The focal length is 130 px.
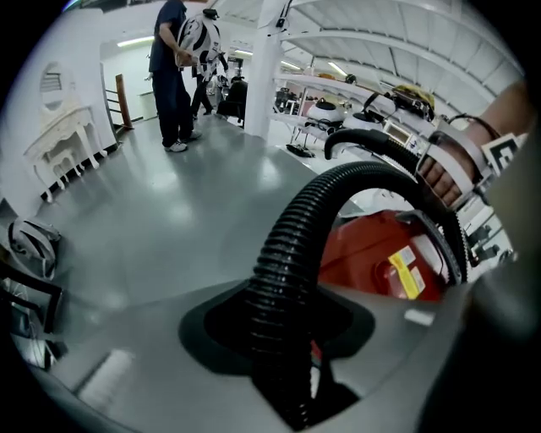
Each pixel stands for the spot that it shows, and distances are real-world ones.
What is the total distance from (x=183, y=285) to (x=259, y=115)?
1674 mm

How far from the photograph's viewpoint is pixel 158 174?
29.33 inches

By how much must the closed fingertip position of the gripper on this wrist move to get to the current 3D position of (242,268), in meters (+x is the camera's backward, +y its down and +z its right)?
(-0.370, 0.154, -0.137)

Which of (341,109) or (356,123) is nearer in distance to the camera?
(356,123)

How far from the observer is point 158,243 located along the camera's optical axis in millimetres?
461

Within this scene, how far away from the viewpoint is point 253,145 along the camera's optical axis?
1.263 meters

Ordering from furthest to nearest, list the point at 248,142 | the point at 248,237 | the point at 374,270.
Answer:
the point at 248,142, the point at 248,237, the point at 374,270

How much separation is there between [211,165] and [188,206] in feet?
1.465

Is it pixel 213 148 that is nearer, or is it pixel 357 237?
pixel 357 237

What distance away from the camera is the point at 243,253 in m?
0.521

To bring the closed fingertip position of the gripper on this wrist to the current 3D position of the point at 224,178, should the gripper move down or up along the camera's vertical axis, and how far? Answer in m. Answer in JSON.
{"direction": "up", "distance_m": 0.311}

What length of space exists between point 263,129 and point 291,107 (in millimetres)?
4778

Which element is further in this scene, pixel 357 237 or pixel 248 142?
pixel 248 142

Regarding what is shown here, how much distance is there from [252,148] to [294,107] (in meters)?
5.178

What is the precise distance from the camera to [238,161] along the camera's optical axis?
0.978 metres

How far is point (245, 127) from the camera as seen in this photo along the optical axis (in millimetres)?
1436

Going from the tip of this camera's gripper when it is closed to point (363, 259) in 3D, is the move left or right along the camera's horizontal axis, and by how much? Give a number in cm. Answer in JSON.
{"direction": "right", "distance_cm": 8.7}

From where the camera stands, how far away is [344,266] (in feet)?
0.392

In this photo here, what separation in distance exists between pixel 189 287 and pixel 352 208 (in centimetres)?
106.0

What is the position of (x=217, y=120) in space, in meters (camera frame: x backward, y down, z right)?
(-1.903, -1.771, -1.043)

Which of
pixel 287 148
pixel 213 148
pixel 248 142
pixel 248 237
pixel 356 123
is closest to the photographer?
pixel 248 237

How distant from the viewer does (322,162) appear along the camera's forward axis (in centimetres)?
153.5

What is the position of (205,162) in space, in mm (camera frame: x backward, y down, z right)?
(-915, -437, -555)

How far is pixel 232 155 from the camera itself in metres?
1.045

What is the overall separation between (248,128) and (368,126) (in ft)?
4.393

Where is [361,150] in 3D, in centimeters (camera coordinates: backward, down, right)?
(-72.6, -46.3, 60.3)

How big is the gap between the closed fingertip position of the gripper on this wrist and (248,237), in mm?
484
